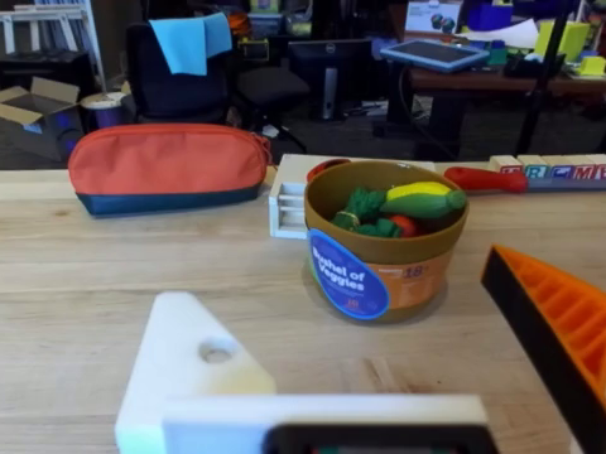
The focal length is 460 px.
<question>The bucket seen at 378,271 closer than the red pouch seen at 171,164? Reply YES or NO.</question>
<answer>YES</answer>
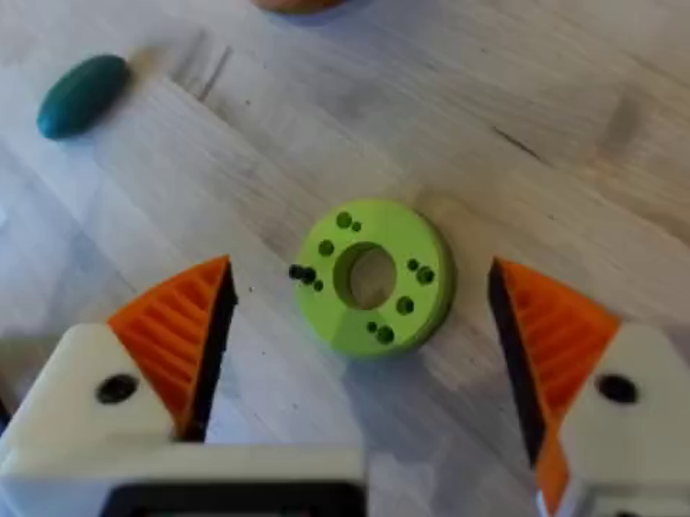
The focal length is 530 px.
<question>Point 443,493 closer than point 383,85? Reply YES or NO.</question>
<answer>YES</answer>
